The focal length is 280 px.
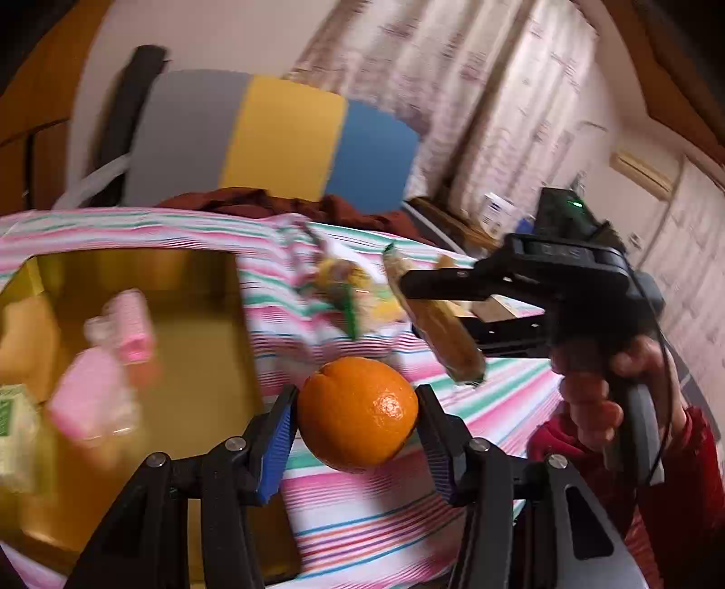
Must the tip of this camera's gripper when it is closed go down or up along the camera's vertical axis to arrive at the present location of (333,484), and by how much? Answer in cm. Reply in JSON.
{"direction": "down", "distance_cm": 8.3}

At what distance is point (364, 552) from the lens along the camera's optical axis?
133 mm

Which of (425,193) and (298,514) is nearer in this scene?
(298,514)

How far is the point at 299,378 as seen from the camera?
23.3cm

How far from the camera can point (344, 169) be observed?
3.155 ft

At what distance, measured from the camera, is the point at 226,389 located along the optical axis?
20.0cm

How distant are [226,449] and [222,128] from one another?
1.01 m

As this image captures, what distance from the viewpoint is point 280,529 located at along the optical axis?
130 millimetres

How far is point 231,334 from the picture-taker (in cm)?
24.5

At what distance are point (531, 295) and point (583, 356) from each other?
0.174 feet

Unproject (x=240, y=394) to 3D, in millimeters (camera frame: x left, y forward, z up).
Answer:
(93, 203, -64)

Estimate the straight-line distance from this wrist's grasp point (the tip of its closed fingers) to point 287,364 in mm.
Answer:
125

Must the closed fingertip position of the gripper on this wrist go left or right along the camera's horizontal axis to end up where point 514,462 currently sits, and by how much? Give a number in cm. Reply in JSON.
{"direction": "right", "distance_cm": 4.6}

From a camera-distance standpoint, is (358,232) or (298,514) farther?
(358,232)

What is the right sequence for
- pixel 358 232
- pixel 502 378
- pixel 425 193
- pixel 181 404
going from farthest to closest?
pixel 425 193
pixel 358 232
pixel 502 378
pixel 181 404

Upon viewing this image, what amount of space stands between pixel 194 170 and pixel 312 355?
873 millimetres

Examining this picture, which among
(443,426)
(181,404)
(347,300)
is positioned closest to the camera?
(443,426)

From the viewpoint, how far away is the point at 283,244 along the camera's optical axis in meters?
0.45

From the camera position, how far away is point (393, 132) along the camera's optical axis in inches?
38.25

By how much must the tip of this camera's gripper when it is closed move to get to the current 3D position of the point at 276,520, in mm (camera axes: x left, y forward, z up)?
(51, 4, -94)

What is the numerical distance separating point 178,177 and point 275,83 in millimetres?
475

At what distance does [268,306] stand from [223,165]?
786mm

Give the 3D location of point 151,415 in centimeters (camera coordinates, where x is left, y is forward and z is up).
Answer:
(15.0, 15.2, -7.3)

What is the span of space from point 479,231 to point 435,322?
4.129 ft

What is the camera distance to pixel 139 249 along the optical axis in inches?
8.20

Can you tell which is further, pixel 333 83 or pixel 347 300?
pixel 333 83

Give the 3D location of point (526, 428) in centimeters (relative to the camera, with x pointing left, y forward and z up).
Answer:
(-22.0, 29.1, -14.7)
